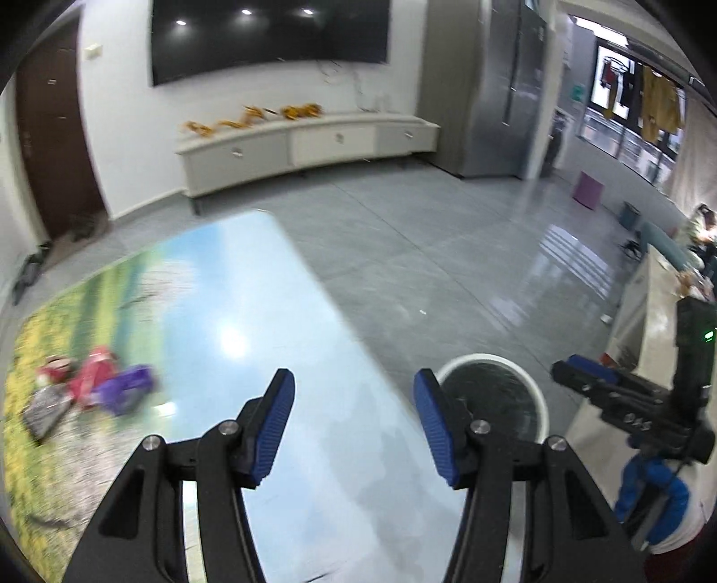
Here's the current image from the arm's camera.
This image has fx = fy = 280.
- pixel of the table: (251, 314)
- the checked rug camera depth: No checked rug in this image
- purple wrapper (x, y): (127, 388)
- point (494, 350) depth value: 827 millimetres
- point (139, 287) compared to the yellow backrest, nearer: Yellow backrest not found
